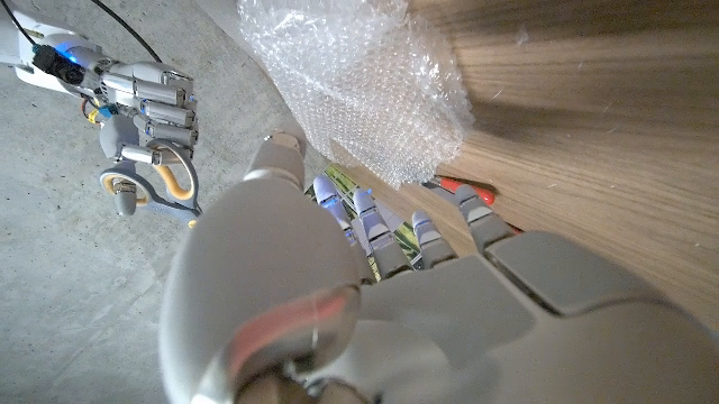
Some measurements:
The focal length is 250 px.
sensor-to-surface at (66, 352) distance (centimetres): 92.4
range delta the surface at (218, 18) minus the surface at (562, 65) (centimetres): 41.7
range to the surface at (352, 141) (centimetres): 43.2
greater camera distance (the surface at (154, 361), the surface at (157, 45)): surface at (154, 361)
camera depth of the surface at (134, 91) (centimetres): 33.0
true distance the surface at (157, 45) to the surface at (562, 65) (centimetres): 96.0
